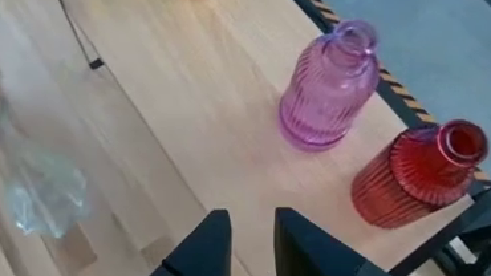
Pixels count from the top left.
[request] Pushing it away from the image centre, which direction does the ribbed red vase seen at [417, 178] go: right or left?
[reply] Right.
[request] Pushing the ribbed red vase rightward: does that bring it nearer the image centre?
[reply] No.
